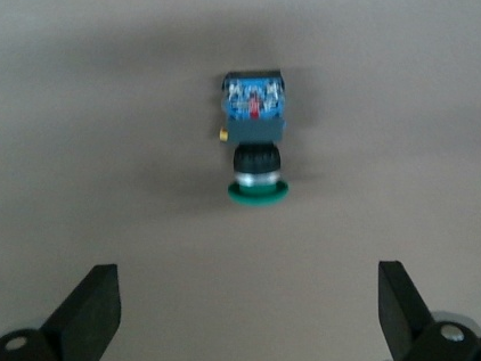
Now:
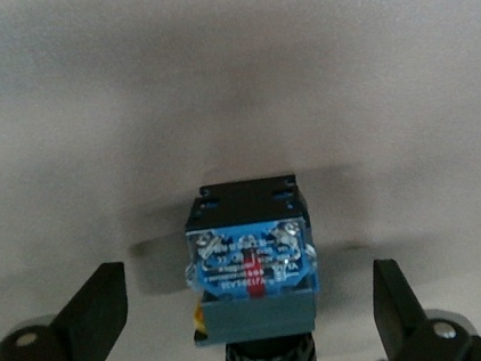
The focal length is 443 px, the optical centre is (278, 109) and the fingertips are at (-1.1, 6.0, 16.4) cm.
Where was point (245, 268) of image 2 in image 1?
[250, 102]
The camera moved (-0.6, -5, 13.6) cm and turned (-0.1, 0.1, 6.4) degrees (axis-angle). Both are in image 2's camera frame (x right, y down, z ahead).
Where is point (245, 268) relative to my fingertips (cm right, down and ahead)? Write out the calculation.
In image 1: (250, 102)
Lens distortion: small
With the camera's turn undone = (250, 102) rotated by (0.1, -0.1, -6.4) degrees = (249, 104)
Shift in y = 104 - 268 = -164 px
Pixels from centre = 104 - 109 = -5 px
Depth = (focal length * move down - pixels from centre * move ahead) / shift = (443 * (-5) - (-5) * 13.6) / (-164) = (-2215 - (-68)) / (-164) = -2147 / (-164) = 13.1 cm
Right of the camera = (x - centre x) * depth / focal length = (245 - 278) * 13.1 / 443 = -1.0 cm
Down from the camera = (y - centre y) * depth / focal length = (268 - 109) * 13.1 / 443 = 4.7 cm
Offset = (right, down, depth) - fingertips = (-1.0, 4.7, 13.1) - (-1.1, 6.0, 16.4) = (0.1, -1.3, -3.3) cm
Would closing now pinch that exact spot? maybe
